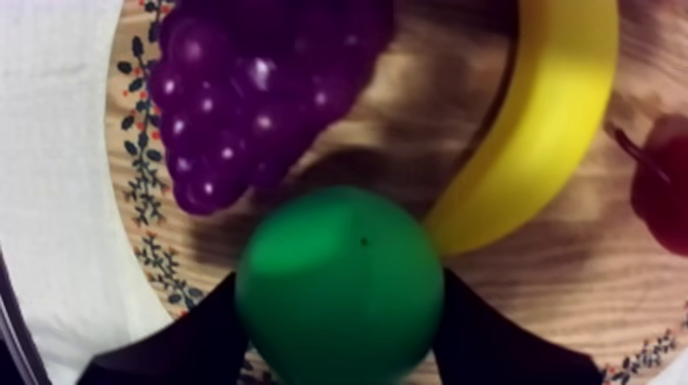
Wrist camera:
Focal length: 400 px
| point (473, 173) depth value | 12cm |
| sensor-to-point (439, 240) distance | 12cm |
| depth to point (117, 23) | 13cm |
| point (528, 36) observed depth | 10cm |
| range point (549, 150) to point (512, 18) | 5cm |
